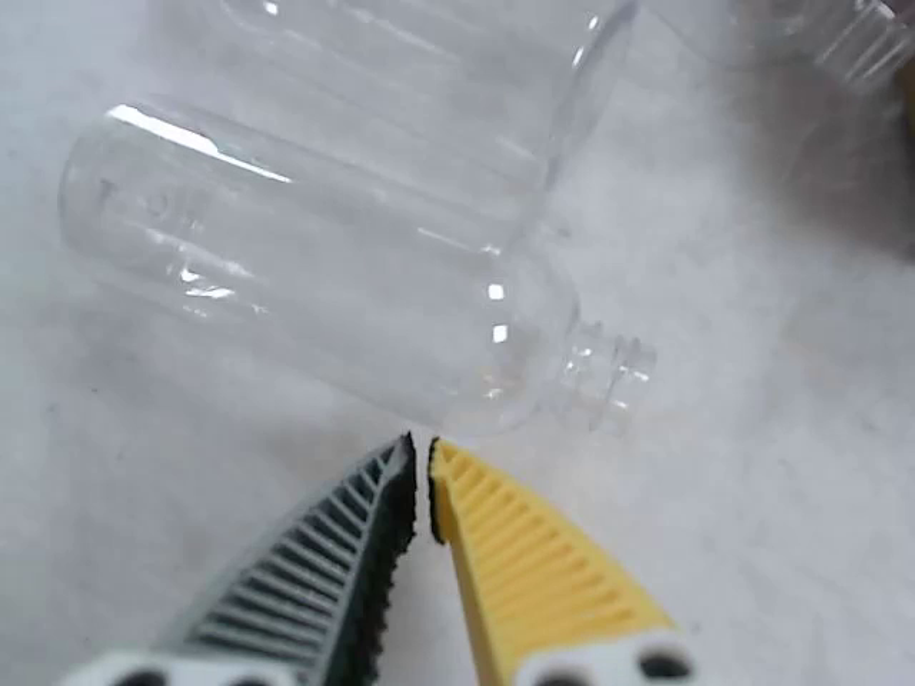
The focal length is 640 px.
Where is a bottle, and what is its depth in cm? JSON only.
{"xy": [309, 260], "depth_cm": 14.9}
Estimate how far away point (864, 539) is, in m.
0.132
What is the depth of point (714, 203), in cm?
14.1
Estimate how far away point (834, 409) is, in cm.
13.6
